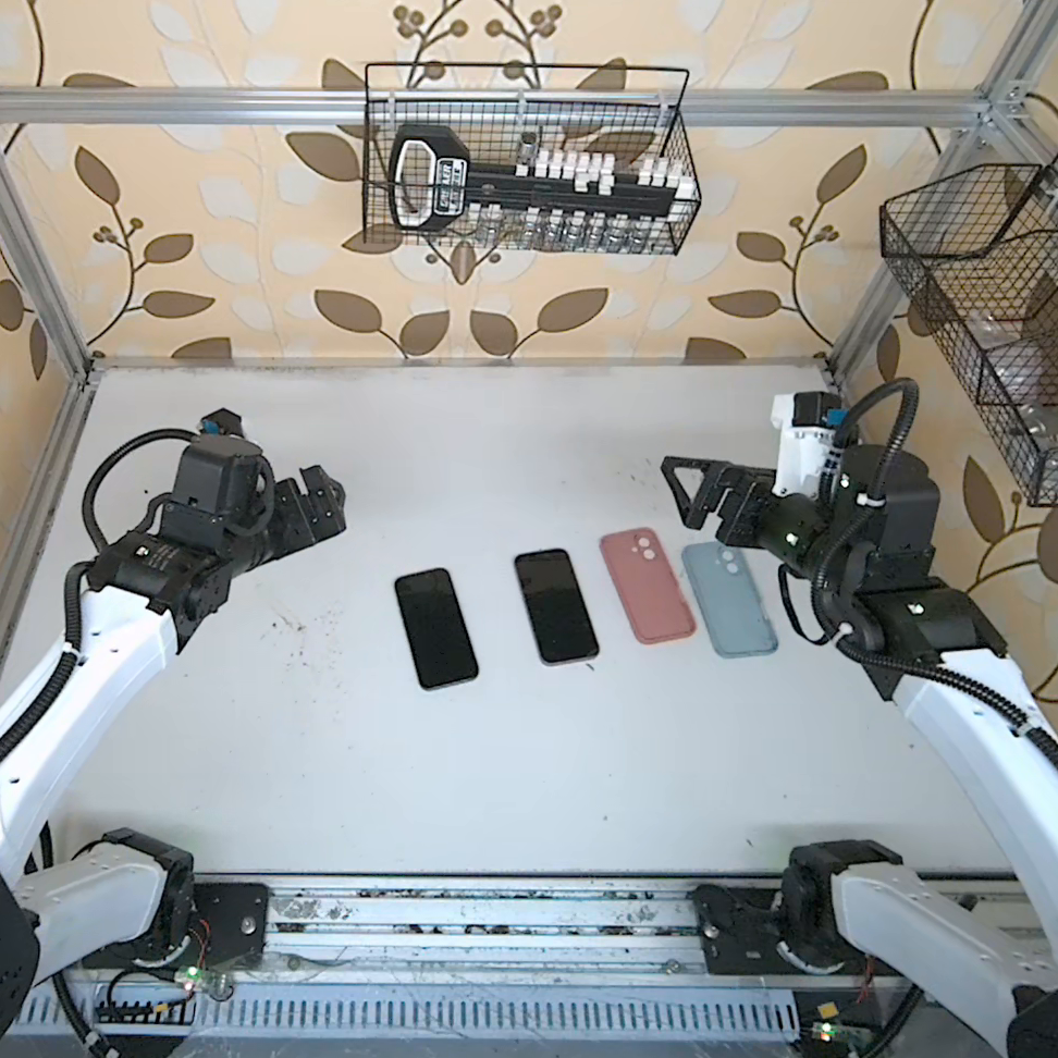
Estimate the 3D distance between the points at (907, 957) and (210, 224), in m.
1.036
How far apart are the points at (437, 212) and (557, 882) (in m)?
0.697
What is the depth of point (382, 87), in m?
0.923
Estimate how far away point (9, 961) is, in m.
0.427
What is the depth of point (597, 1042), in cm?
70.0
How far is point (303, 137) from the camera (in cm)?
98.8
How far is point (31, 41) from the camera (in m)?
0.896
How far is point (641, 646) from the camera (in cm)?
94.1
